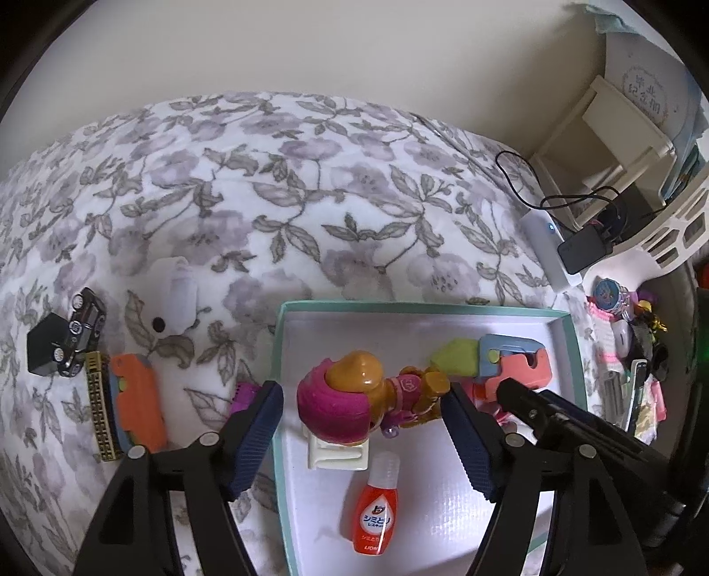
Query: Where in the image can you see an orange toy?
Result: <137, 403>
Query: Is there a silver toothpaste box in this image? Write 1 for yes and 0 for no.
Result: 0
Query: need distance the surface at <555, 213> to the red bottle located at <375, 514>
Roughly is fine. Spell it out.
Result: Fifty-one centimetres.
